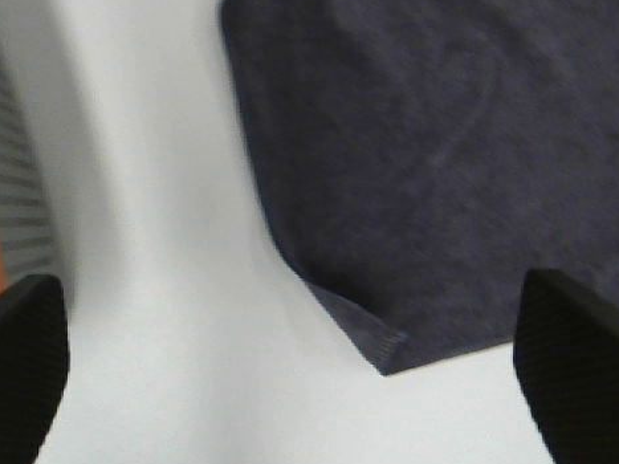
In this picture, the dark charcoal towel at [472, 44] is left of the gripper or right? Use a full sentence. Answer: The lateral correction needed for the dark charcoal towel at [472, 44] is to the right.
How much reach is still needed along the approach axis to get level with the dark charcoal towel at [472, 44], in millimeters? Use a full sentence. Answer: For the fingertips to be even with the dark charcoal towel at [472, 44], the arm must advance 333 millimetres.
